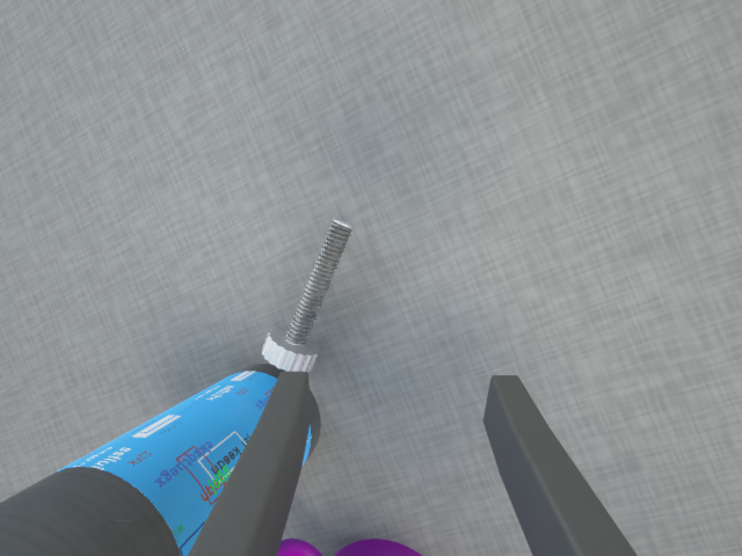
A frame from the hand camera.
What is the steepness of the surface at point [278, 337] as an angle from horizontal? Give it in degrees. 88°.
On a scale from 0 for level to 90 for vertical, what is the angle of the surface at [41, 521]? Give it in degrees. 63°.
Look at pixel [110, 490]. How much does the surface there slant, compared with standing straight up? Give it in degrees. 0°.
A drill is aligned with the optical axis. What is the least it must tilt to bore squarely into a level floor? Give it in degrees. 15°.
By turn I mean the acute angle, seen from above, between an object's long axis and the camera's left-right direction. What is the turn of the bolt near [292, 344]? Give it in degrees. 66°.
